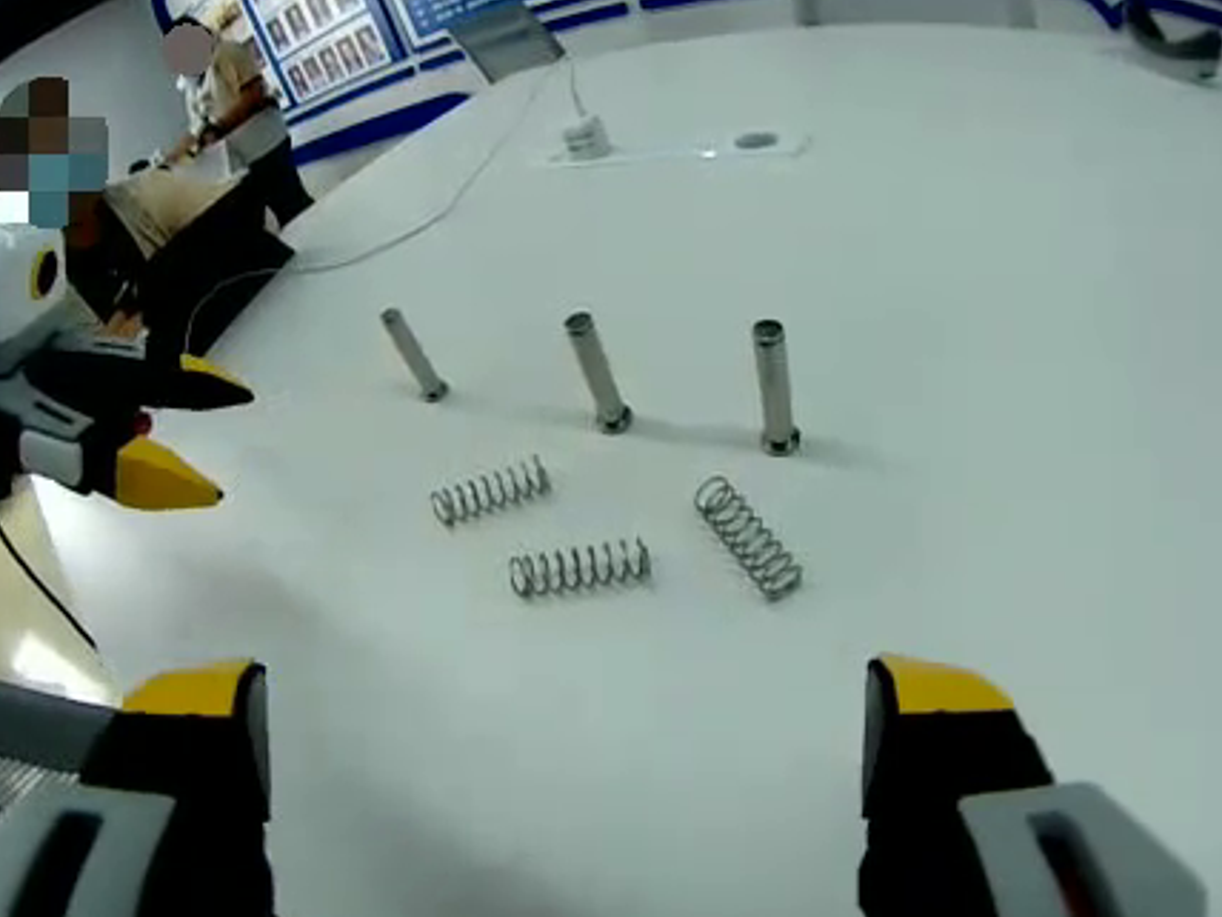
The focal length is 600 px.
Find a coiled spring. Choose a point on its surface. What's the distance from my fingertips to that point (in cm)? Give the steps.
Where the fingertips would meet: pixel (586, 661), depth ≈ 12.5 cm
Coiled spring: pixel (478, 495), depth ≈ 26.6 cm
Ahead = object depth − fingertip depth = 26.6 − 12.5 = 14.1 cm
Right of the fingertips ≈ -4.5 cm
Down from the fingertips ≈ -1.3 cm
Straight-line distance = √(ahead² + right² + down²) = √(14.1² + (-4.5)² + (-1.3)²) = 14.9 cm
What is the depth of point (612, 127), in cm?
63.1
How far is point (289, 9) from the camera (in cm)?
263.2
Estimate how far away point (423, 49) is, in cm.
254.1
